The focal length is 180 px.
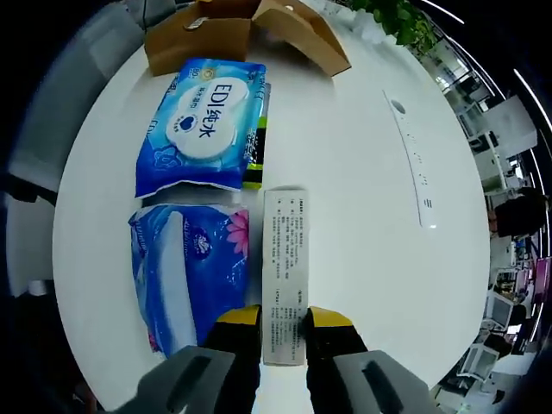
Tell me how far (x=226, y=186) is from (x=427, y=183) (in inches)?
12.87

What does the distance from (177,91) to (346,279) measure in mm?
282

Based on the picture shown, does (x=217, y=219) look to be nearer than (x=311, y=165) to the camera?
Yes

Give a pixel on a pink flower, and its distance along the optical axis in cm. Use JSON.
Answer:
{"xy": [185, 267], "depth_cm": 9.5}

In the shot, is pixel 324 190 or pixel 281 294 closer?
pixel 281 294

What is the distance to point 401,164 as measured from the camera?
0.234 meters

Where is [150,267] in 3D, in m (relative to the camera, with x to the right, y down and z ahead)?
(-0.081, 0.028, 0.087)

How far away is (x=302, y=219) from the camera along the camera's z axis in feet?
0.364

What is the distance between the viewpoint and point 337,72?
0.203 metres

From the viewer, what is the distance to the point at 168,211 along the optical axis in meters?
0.097

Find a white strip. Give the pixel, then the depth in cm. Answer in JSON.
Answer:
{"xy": [413, 164], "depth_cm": 24.5}

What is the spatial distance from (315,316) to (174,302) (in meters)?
0.083

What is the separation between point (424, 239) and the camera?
224mm

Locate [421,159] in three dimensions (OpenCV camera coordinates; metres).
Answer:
(0.258, -0.117, 0.256)

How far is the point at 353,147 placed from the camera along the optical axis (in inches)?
8.37

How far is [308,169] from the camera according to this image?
190mm

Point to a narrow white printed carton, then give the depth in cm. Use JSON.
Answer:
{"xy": [285, 267], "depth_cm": 10.6}

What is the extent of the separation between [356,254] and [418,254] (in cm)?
12.5

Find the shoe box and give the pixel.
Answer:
(233, 30)

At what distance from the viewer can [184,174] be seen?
12.2 centimetres

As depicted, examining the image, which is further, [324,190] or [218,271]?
[324,190]
